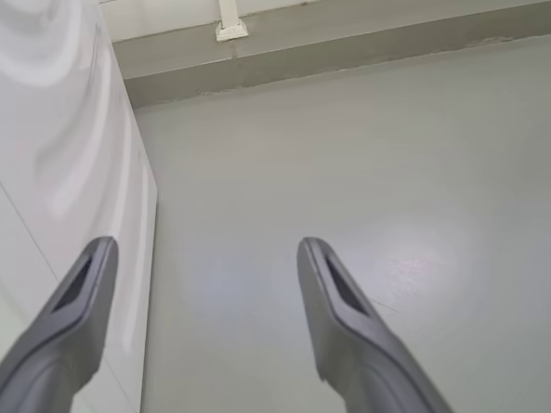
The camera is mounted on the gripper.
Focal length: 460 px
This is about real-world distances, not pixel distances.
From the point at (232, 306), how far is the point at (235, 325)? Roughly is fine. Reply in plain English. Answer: Around 3 centimeters.
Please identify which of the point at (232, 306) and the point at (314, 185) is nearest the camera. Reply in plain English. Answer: The point at (232, 306) is in front.
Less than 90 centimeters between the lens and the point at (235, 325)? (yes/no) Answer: Yes
